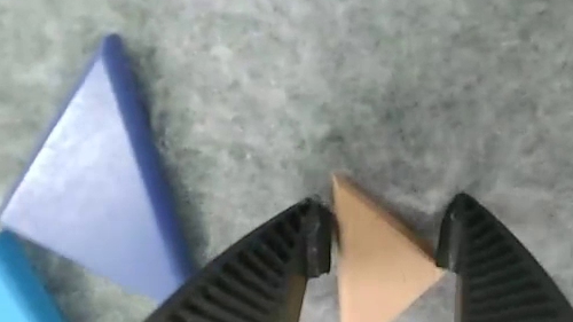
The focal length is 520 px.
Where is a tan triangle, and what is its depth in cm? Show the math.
Pixel: (377, 273)
Edge pixels: (337, 267), (435, 261)
Size in the image = sqrt((435 - 337)^2 + (267 - 261)^2) = 98 px
Physical size ≈ 2.2 cm
Distance from the camera = focal length * physical size / size in the image = 520 * 2.2 / 98 = 11.7 cm
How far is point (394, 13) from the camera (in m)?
0.101
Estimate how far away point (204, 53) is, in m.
0.104
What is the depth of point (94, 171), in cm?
10.8
